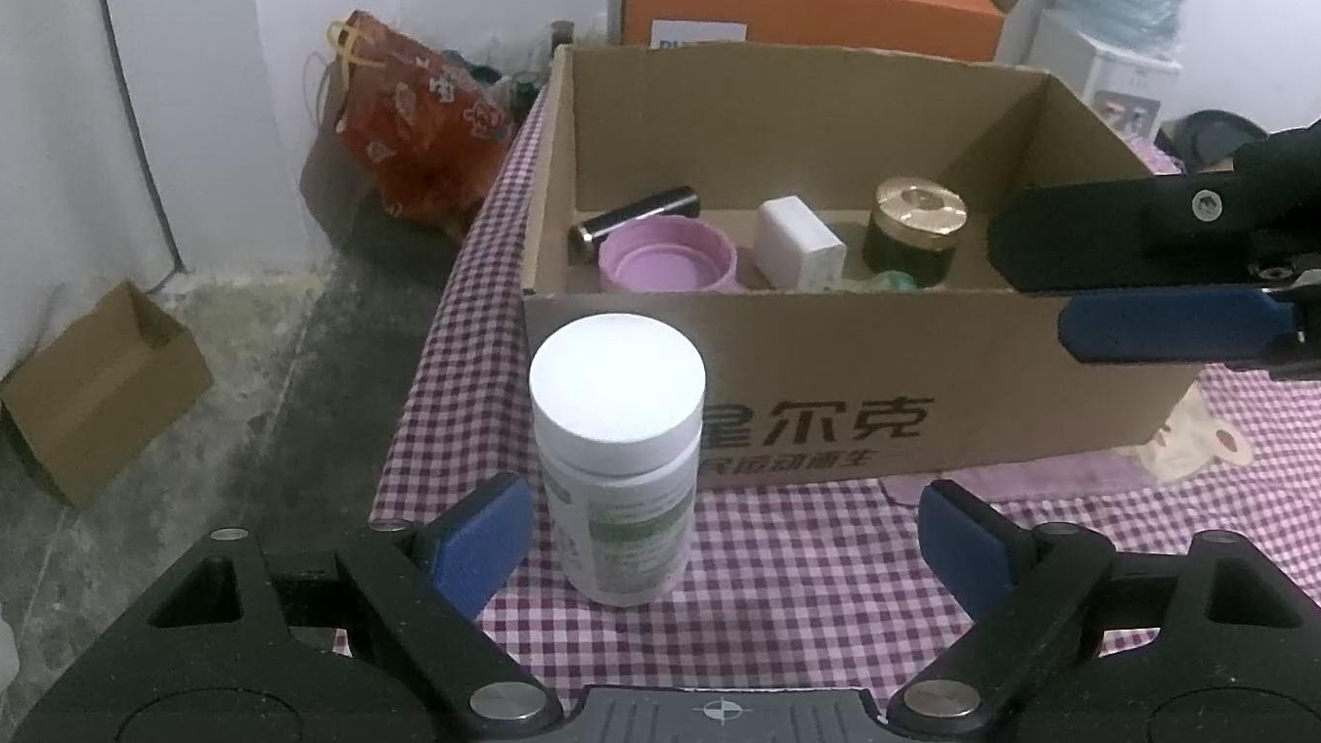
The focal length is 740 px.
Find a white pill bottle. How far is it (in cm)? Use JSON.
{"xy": [619, 458], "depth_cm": 19.3}
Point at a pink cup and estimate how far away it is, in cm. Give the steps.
Pixel: (668, 257)
Opposite edges: (597, 255), (735, 251)
Span in pixels = √((735 - 597)² + (255 - 251)²) = 138 px
True span ≈ 7.2 cm
Depth = focal length × true span / span in pixels = 740 × 7.2 / 138 = 38.6 cm
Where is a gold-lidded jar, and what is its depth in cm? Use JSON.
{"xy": [917, 236], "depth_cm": 39.0}
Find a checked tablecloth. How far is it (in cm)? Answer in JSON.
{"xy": [822, 602], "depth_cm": 26.6}
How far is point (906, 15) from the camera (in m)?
0.71
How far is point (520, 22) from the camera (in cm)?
136.5
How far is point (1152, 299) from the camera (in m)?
0.15
